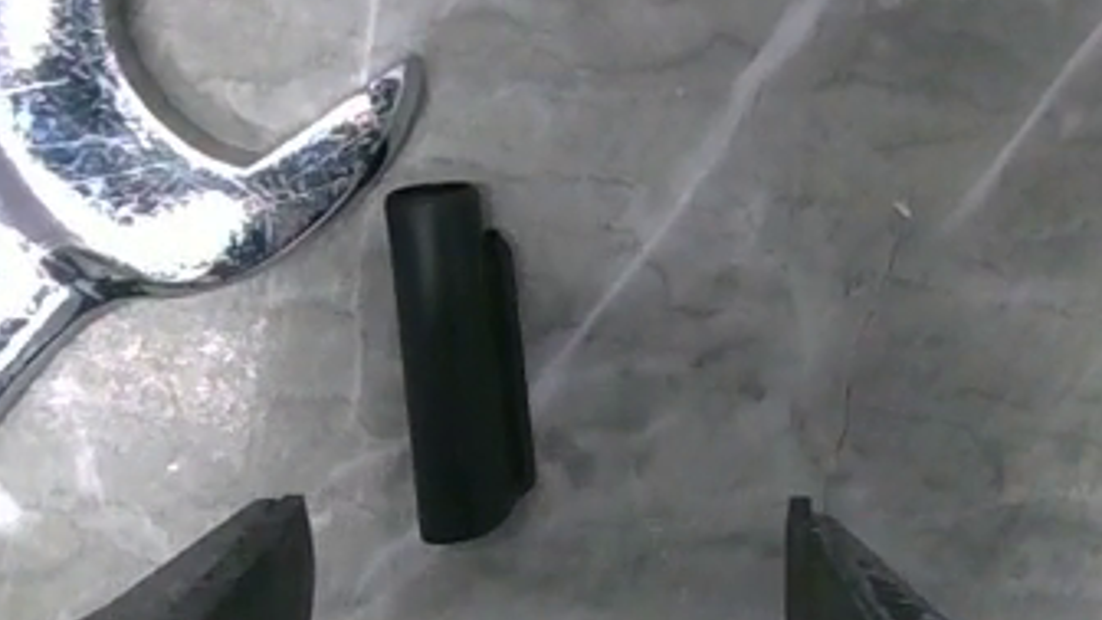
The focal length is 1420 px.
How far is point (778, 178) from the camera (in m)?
0.169
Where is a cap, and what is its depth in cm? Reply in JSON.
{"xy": [457, 362], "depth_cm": 16.7}
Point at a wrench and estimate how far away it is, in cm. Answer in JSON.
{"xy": [37, 198], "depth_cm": 15.8}
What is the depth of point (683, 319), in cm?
17.4
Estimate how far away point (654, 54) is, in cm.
16.4
